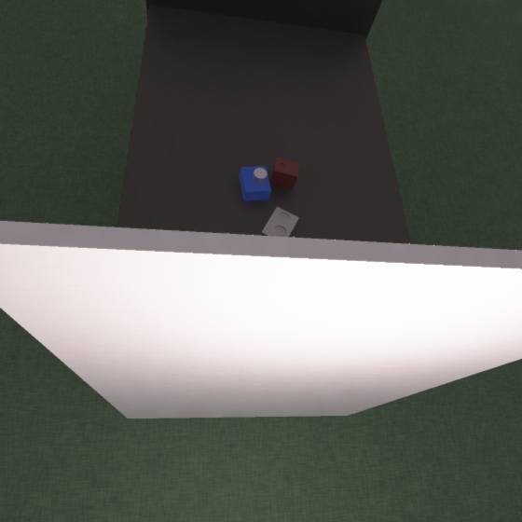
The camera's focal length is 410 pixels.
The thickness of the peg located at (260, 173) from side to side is 3.3 cm.
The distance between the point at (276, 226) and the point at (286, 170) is 15.0 cm.
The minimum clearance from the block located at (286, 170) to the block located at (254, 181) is 1.2 cm.
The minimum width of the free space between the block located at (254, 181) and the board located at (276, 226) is 3.2 cm.
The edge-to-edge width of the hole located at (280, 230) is 3.2 cm.
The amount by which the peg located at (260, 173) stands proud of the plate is 2.7 cm.
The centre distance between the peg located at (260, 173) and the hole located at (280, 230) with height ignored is 14.1 cm.
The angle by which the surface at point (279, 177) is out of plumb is 1 deg.
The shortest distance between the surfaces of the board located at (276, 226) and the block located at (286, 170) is 7.0 cm.
